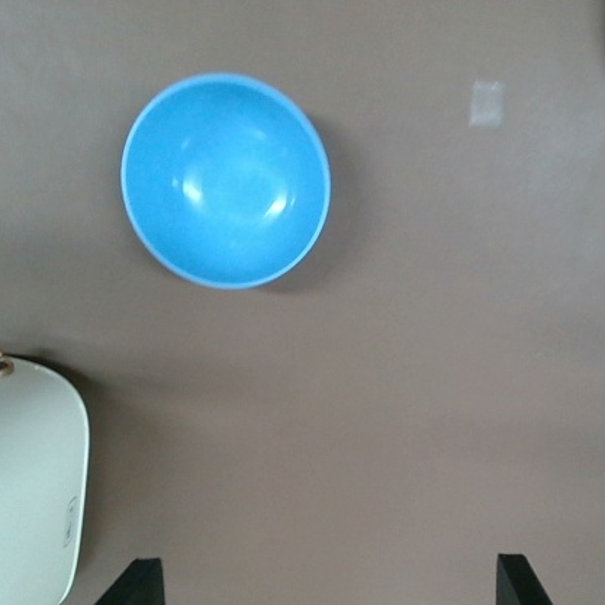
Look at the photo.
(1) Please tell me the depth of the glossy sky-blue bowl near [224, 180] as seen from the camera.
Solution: I'd estimate 407 millimeters.
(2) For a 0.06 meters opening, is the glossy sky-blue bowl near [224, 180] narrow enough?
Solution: No
